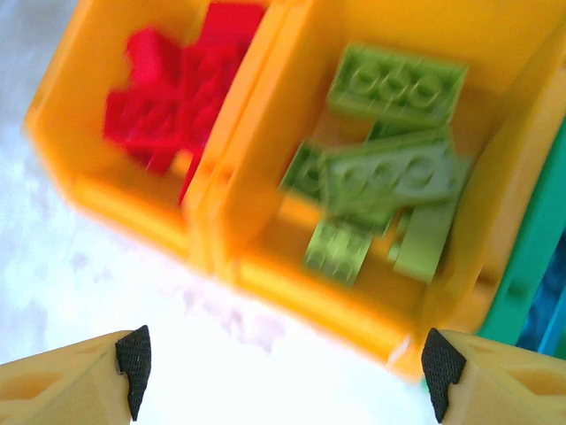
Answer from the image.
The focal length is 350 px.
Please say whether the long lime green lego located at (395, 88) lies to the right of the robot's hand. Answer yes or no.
Yes.
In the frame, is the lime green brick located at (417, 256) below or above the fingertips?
Above.
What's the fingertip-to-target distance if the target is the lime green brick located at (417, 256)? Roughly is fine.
4 inches.
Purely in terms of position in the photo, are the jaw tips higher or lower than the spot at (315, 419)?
Higher.
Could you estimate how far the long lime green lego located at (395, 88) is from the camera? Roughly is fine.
7 inches.
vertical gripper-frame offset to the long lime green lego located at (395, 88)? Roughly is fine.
Up 2 inches.
